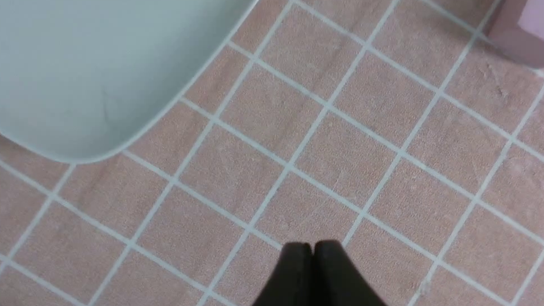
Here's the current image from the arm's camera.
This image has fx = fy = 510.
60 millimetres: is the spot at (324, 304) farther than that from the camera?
Yes

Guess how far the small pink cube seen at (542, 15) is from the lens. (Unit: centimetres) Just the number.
24.9

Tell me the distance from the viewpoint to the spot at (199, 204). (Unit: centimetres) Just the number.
28.0

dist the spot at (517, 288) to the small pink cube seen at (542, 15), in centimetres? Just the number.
14.7

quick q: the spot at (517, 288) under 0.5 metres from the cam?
Yes

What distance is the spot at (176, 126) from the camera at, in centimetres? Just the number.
28.1

